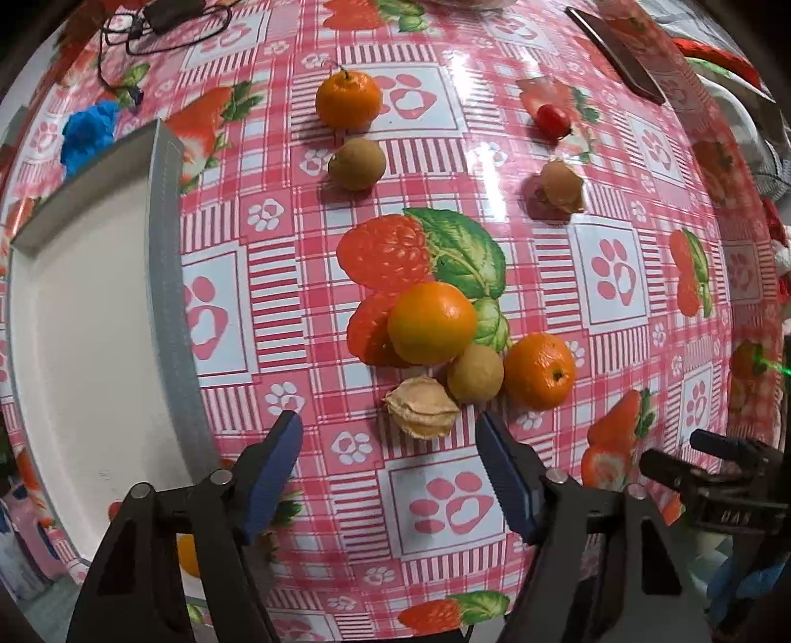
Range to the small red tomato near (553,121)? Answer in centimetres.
13.3 centimetres
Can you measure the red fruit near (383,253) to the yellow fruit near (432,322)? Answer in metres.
0.048 metres
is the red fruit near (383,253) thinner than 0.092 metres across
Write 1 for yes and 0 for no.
1
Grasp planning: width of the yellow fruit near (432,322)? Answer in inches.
1.4 inches
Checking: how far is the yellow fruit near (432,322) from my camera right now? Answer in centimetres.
11.6 centimetres
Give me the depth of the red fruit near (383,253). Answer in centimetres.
14.2 centimetres
